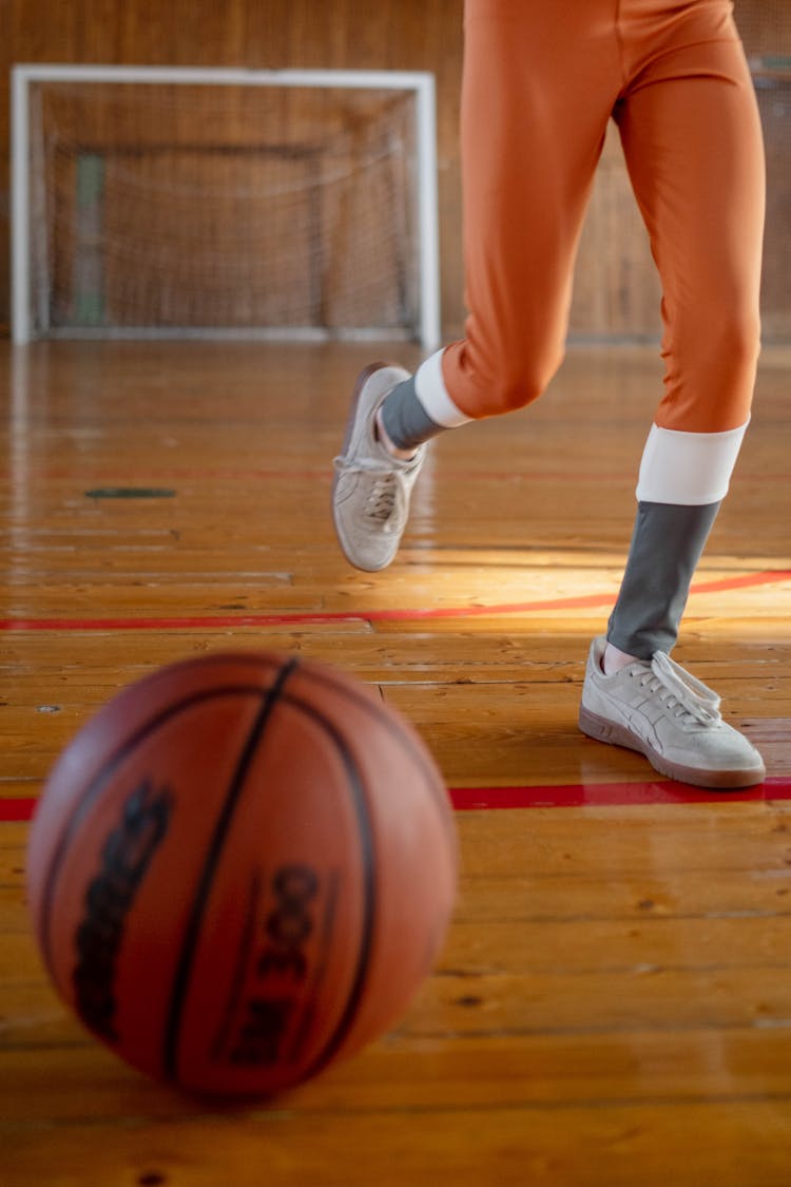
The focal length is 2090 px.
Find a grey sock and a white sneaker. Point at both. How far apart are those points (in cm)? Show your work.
Grey sock: pixel (658, 576), depth: about 219.8 cm
White sneaker: pixel (372, 477), depth: about 262.1 cm
Difference across the image: about 33.1 cm
Depth difference = 262.1 - 219.8 = 42.3 cm
Distance = sqrt(difference across the image^2 + depth difference^2) = sqrt(33.1^2 + 42.3^2) = 53.7 cm
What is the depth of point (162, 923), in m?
1.552
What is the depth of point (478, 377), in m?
2.289
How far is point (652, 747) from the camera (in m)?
2.180
